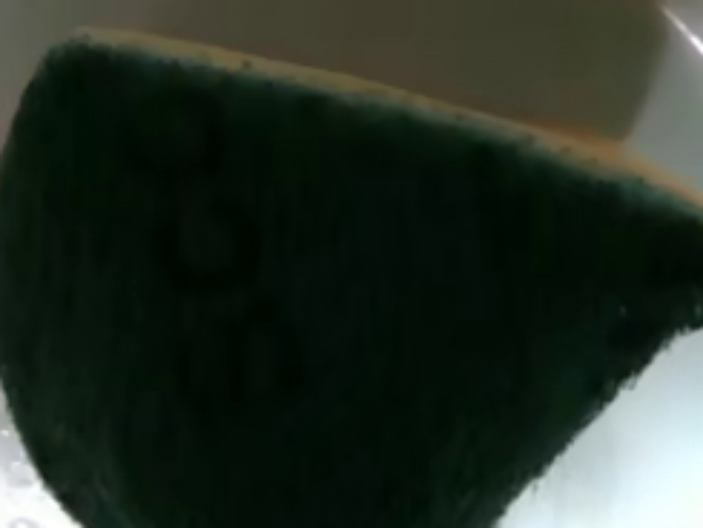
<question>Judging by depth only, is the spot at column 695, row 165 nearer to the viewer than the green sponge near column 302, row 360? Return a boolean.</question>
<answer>false</answer>
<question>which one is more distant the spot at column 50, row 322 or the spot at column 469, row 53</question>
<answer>I think the spot at column 469, row 53.</answer>
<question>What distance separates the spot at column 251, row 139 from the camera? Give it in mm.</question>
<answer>The camera is 76 millimetres from the spot at column 251, row 139.</answer>
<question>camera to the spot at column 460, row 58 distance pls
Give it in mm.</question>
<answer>It's 110 millimetres away.</answer>
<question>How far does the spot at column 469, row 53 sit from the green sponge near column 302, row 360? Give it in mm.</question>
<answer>Roughly 49 millimetres in a straight line.</answer>
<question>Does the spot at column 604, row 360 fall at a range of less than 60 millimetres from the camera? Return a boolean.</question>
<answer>false</answer>
